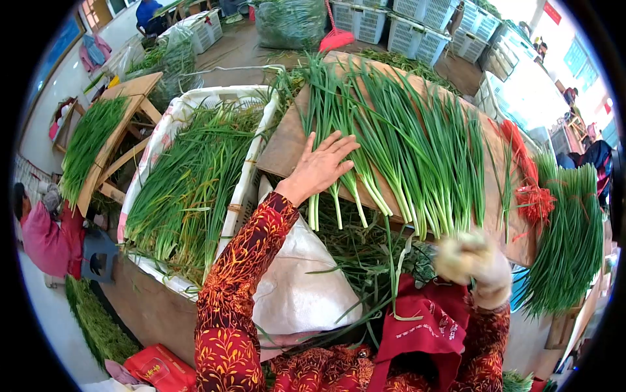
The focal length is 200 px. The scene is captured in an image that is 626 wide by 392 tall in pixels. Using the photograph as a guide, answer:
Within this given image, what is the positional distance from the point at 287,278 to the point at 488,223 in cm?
45.2

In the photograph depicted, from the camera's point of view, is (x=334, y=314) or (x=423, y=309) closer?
(x=423, y=309)

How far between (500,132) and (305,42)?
1.325 metres

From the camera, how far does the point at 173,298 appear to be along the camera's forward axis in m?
0.687

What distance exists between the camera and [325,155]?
1.123 feet

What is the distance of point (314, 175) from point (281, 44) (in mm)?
1390

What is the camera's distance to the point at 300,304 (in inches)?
12.24

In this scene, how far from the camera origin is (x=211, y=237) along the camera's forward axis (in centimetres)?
42.9

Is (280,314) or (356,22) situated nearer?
(280,314)

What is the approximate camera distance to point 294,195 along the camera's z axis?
0.298 m

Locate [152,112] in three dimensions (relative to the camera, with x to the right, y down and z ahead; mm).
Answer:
(-799, -393, 637)

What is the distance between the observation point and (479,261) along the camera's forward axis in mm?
138

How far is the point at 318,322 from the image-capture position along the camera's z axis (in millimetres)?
294

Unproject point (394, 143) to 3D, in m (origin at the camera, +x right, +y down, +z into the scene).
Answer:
(0.150, -0.104, 0.378)

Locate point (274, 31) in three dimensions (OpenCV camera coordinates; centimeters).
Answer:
(-32.2, -115.3, 103.3)

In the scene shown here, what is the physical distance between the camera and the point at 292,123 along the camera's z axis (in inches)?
16.34

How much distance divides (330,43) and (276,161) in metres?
1.270

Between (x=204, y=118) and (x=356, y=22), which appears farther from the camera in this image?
(x=356, y=22)

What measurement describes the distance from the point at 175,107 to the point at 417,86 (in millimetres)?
862

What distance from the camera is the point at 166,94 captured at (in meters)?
0.873

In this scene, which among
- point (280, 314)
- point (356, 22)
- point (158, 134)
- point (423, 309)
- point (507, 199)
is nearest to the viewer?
point (423, 309)

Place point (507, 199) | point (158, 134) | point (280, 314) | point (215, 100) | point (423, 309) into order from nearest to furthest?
1. point (423, 309)
2. point (280, 314)
3. point (507, 199)
4. point (158, 134)
5. point (215, 100)

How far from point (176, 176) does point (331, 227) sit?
552 millimetres
